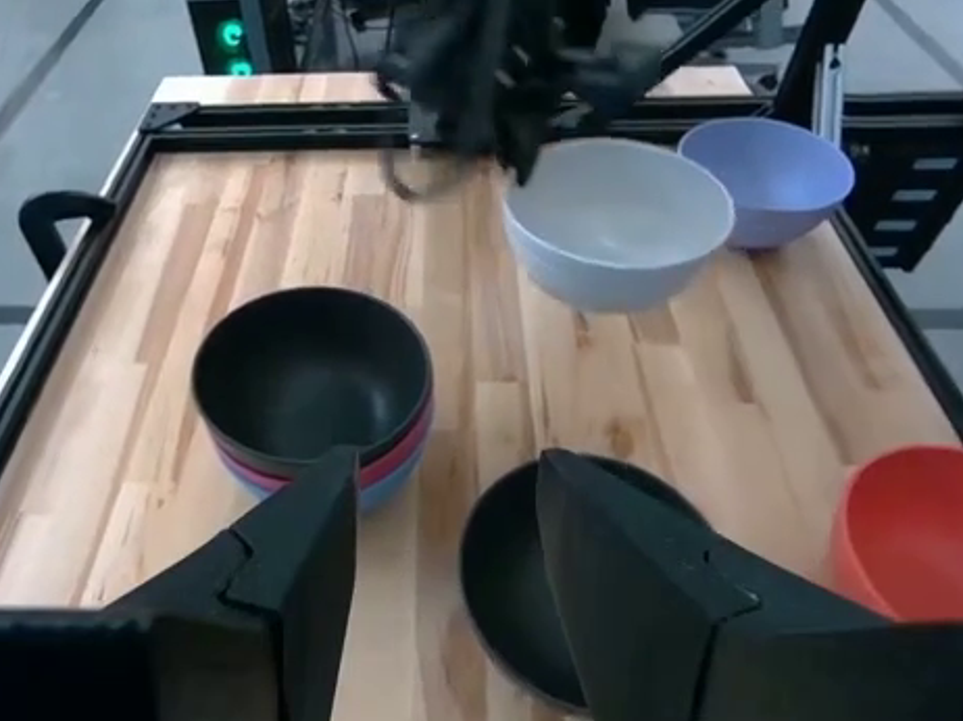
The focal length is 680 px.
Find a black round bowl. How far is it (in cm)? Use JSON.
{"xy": [313, 361], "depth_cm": 50.2}
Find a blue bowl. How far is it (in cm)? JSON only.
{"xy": [784, 173], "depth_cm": 65.4}
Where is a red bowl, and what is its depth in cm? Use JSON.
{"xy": [947, 534], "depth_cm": 42.2}
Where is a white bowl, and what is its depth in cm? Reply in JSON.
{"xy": [618, 215], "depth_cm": 48.2}
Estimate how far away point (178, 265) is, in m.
0.668
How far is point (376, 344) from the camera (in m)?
0.490
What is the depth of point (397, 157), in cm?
78.2
